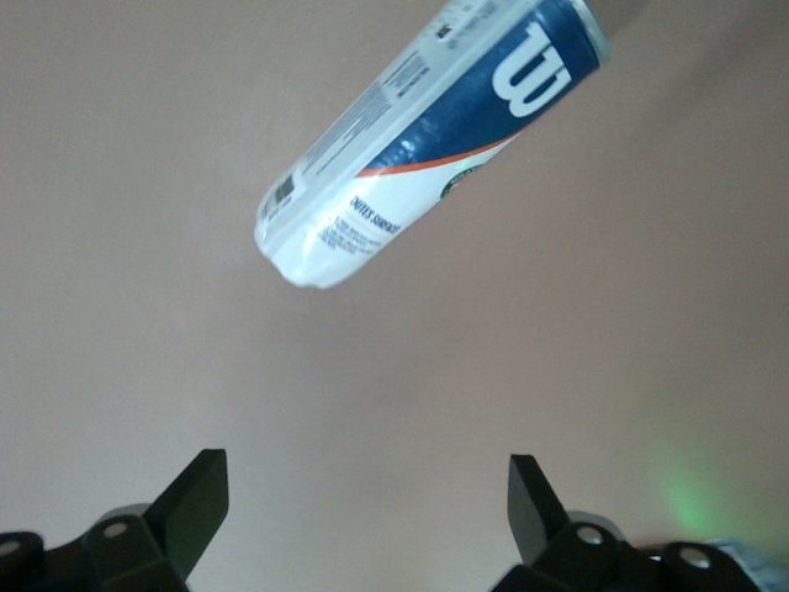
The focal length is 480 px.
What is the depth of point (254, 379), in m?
0.436
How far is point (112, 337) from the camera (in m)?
0.426
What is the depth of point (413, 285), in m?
0.368
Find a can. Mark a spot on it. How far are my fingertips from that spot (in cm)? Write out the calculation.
Where the fingertips would meet: pixel (368, 482), depth ~ 16.4 cm
Can: pixel (488, 67), depth ~ 21.8 cm
Forward = object depth - fingertip depth = 21.8 - 16.4 = 5.4 cm
Right of the fingertips ~ 5.2 cm
Down from the fingertips ~ -17.0 cm
Total distance = sqrt(forward**2 + right**2 + down**2) = sqrt(5.4**2 + 5.2**2 + (-17.0)**2) = 18.6 cm
